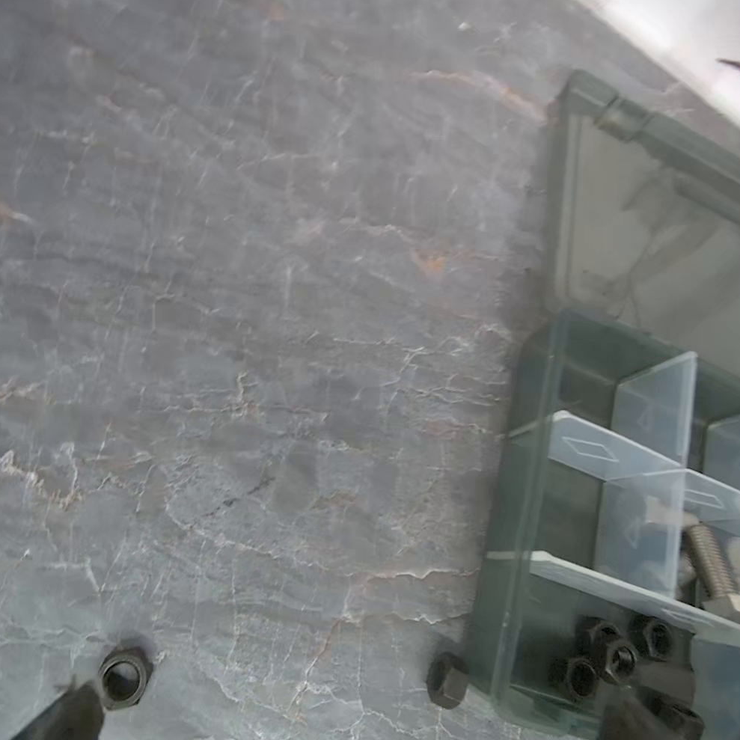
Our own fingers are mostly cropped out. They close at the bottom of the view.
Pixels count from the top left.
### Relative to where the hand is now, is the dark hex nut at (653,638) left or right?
right

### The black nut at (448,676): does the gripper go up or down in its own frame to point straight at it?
down

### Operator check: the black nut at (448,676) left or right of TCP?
right

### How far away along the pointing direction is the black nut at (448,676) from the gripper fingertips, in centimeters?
about 10.4 centimeters

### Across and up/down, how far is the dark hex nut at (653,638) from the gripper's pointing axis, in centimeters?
17.9 centimeters right, 14.3 centimeters down

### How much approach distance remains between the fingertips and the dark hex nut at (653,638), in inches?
about 5.7 inches

